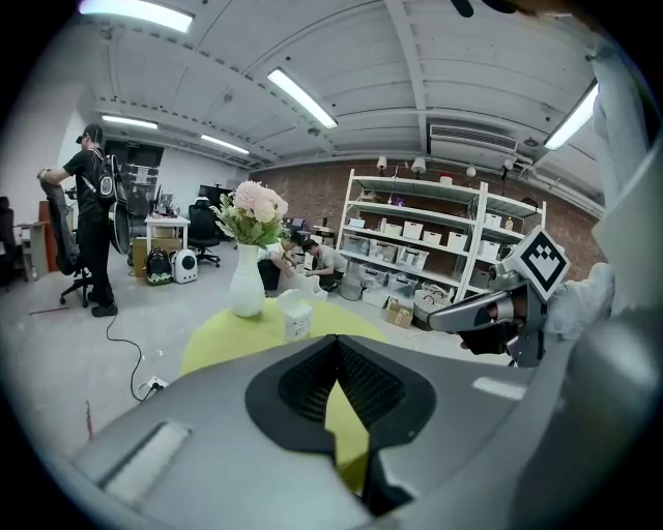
Judging from the image, how far is the surface at [195, 272] from the surface at [188, 278]? Reply in plain English. It comes to 0.13 m.
container visible? Yes
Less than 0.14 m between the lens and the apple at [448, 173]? I can't find the apple in this picture.
